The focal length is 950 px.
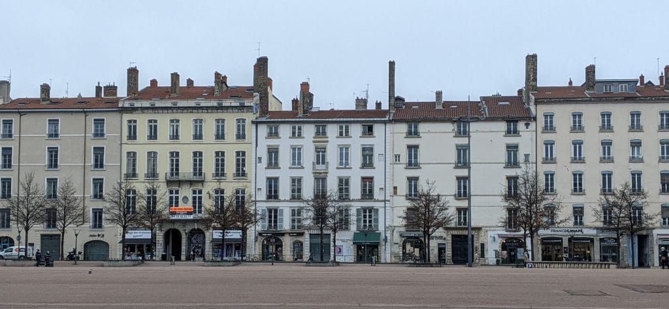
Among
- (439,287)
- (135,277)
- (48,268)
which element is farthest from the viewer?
(48,268)

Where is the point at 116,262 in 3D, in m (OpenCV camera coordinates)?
(-14.02, 6.93, 61.31)

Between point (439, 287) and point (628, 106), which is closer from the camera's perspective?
point (439, 287)

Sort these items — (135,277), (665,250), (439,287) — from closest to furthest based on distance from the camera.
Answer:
(439,287) < (135,277) < (665,250)

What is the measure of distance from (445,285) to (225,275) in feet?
41.7

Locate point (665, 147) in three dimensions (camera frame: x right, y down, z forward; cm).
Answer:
(2702, -59, 7781)

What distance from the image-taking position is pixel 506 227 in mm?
78250

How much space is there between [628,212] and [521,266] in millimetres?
15967

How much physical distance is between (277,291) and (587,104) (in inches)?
2016

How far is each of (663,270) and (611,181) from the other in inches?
967

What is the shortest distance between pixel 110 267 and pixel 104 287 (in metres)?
23.4

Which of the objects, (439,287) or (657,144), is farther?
(657,144)

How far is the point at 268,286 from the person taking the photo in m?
36.0

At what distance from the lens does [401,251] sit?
262ft

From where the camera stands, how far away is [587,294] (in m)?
32.8

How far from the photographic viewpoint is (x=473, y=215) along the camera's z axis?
7962cm

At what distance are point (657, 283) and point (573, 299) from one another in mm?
9041

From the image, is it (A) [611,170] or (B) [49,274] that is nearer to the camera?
(B) [49,274]

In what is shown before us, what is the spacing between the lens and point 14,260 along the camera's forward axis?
2470 inches

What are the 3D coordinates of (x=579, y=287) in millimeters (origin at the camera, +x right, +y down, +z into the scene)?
(9122, 4969, 35531)

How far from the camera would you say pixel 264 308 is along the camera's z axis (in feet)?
91.1

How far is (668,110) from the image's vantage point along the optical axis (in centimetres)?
7781

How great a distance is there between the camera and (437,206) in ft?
250
